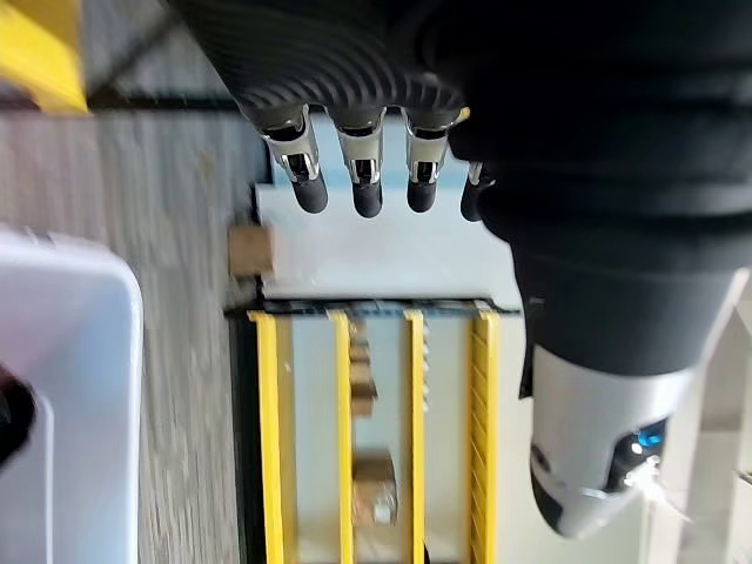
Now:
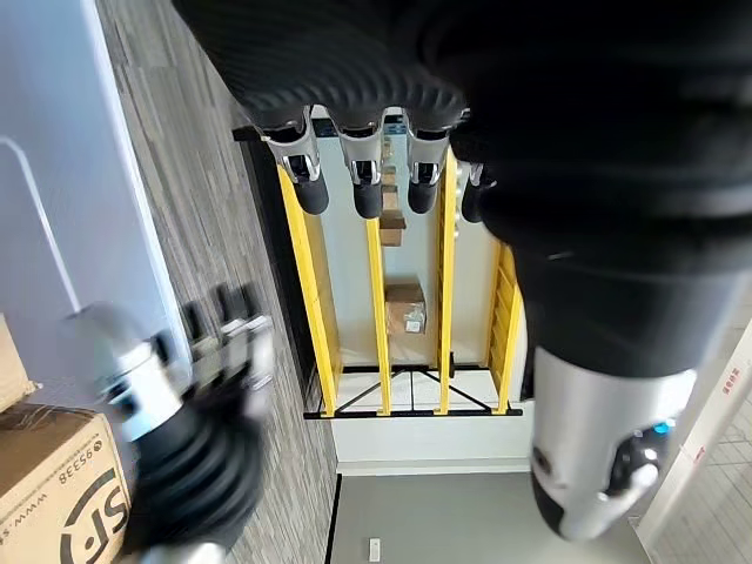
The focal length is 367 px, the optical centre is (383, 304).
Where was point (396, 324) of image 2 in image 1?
[364, 512]
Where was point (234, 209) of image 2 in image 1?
[209, 382]
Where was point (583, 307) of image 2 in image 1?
on the gripper
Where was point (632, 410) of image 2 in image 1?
on the gripper
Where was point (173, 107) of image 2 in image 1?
[174, 296]
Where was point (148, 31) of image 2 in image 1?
[169, 239]
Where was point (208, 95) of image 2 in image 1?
[208, 284]
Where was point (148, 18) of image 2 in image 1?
[171, 230]
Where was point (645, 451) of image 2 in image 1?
on the gripper
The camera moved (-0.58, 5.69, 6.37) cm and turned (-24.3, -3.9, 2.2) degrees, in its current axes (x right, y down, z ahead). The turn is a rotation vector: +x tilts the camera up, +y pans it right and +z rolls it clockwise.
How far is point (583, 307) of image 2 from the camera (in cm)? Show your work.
In image 1: it moves with the camera, so can't triangulate
Depth ≈ 7.6 cm
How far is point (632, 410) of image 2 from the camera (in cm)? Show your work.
In image 1: it moves with the camera, so can't triangulate
Depth ≈ 8.4 cm
